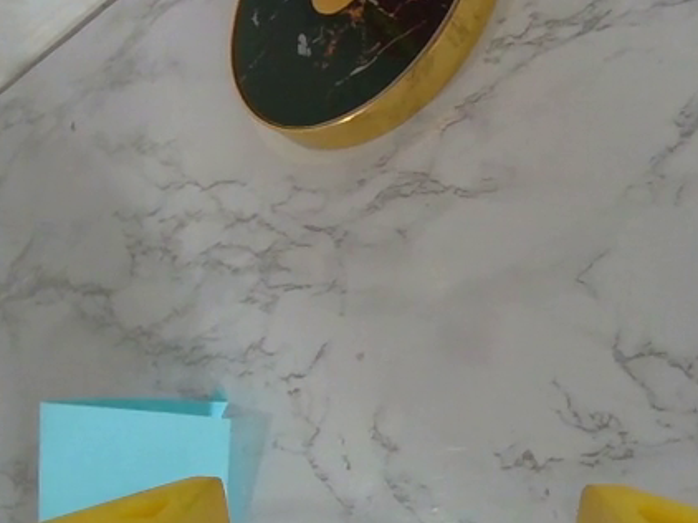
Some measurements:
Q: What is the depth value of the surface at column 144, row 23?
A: 0.467 m
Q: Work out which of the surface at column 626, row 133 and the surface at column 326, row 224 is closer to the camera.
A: the surface at column 626, row 133
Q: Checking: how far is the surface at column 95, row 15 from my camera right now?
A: 0.521 m
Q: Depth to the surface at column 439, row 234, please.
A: 0.264 m
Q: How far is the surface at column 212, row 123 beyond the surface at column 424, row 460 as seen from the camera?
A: 0.142 m
